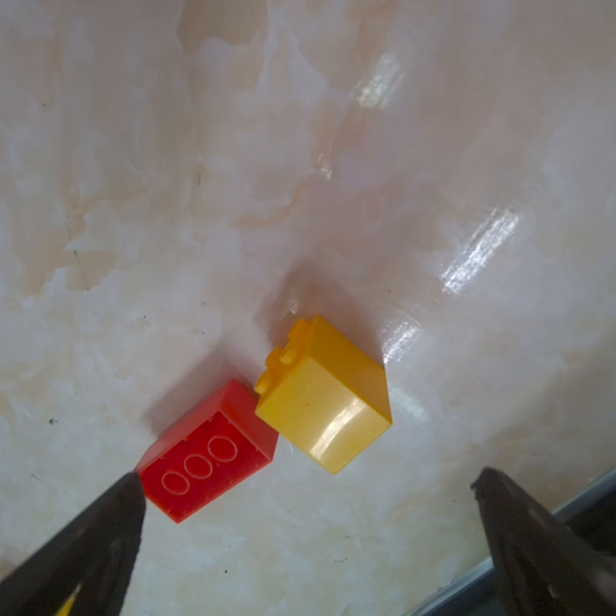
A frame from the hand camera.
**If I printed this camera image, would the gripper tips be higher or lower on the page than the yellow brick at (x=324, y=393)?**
lower

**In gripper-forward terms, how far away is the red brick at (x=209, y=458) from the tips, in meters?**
0.041

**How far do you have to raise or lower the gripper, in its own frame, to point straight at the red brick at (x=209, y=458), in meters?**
down 0.035

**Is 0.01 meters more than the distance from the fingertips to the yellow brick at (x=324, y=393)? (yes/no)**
no

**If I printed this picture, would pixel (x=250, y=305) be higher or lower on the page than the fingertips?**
higher

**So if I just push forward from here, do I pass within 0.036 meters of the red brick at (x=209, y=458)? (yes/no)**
no

